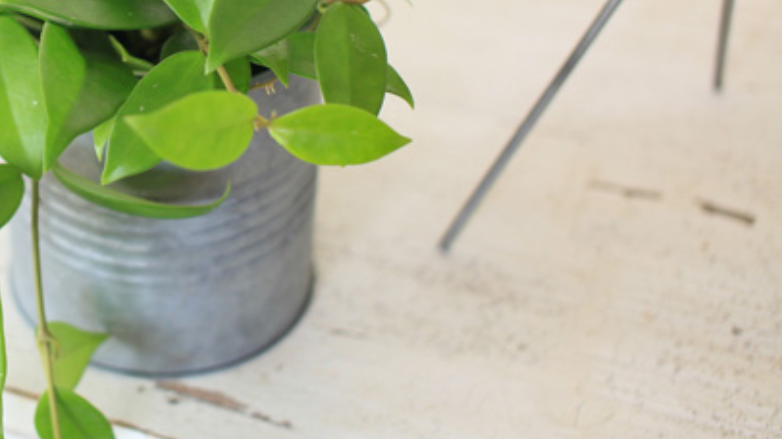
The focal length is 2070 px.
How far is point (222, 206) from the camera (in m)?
0.661
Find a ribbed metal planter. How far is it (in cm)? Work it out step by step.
Location: (182, 260)
Endpoints: (20, 307), (312, 214)
Size in the image = √((312 - 20)² + (307 - 214)²) = 306 px
Actual size ≈ 10.1 cm
Distance from the camera = focal length · actual size / size in the image = 2070 · 10.1 / 306 = 68.3 cm
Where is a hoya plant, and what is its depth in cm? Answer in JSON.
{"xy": [103, 68], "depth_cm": 62.5}
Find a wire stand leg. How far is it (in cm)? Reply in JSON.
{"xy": [594, 33], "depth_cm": 71.5}
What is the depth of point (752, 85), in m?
0.849
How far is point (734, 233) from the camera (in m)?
0.778
